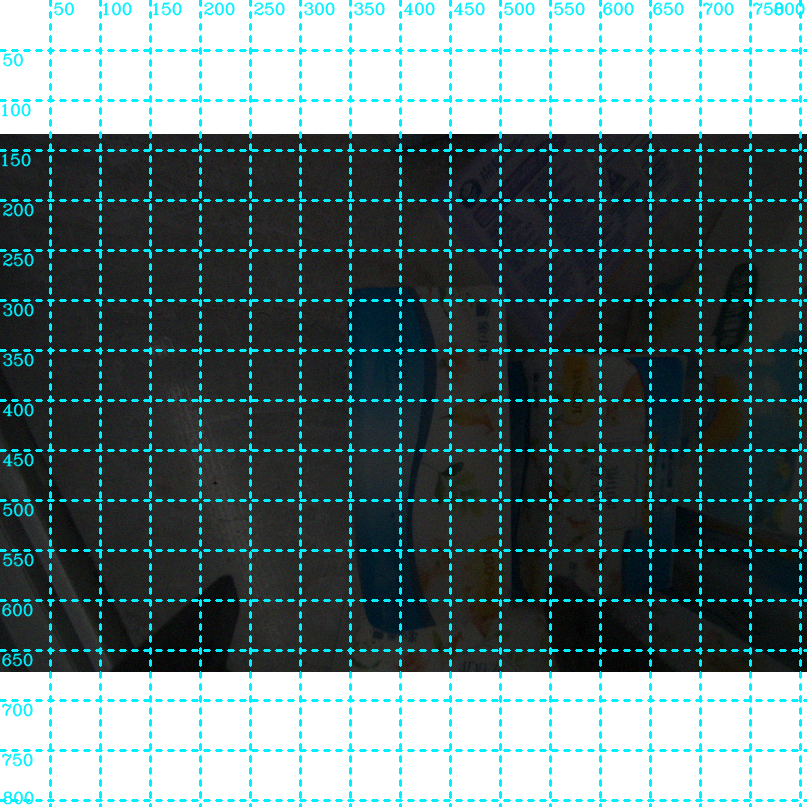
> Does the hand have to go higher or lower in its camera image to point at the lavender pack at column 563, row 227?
Up
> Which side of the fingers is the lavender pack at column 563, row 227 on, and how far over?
Right by 9.0 cm
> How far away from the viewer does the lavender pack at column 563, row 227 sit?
17.4 cm
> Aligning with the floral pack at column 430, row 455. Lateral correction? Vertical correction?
Right by 1.2 cm / up by 1.5 cm
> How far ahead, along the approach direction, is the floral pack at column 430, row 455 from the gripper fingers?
4.8 cm
